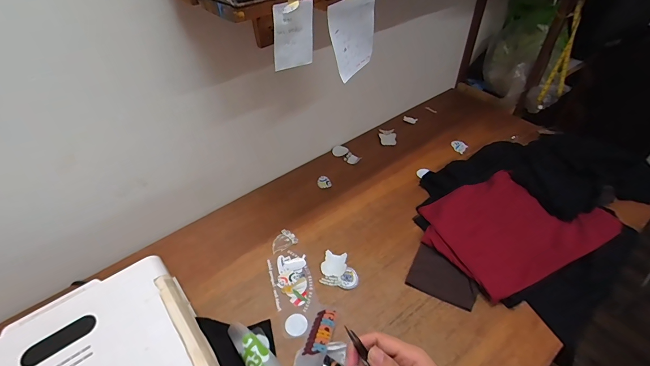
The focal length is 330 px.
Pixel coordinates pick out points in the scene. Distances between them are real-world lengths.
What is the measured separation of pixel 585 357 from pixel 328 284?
4.600 ft

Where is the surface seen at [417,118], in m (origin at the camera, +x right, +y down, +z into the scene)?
(0.398, -0.278, 1.409)

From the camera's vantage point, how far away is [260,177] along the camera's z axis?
1.119m

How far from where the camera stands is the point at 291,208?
41.95 inches

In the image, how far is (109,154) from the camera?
34.19 inches

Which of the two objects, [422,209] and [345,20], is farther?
[422,209]

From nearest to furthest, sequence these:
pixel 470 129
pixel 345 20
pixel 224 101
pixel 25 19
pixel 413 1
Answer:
pixel 345 20, pixel 25 19, pixel 224 101, pixel 413 1, pixel 470 129

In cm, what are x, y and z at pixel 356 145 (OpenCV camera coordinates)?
(12.4, -14.6, 128.4)

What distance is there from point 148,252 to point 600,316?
2.001 metres

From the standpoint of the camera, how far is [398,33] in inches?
51.70

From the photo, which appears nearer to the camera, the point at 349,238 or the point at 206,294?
the point at 206,294

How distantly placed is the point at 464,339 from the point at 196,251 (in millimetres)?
751

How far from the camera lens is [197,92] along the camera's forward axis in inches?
35.01

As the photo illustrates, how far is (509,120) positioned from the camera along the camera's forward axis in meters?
1.374

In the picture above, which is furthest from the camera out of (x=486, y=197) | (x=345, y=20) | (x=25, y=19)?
(x=486, y=197)

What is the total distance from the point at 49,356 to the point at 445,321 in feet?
2.715

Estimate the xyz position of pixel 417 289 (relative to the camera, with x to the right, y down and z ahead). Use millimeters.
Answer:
(243, 282, 862)

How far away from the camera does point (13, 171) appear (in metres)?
0.791

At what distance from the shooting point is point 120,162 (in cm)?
88.4

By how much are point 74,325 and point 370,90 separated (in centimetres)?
129.7

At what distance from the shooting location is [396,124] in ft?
4.502

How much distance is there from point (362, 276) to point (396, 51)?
3.184 feet

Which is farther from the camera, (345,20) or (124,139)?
(124,139)
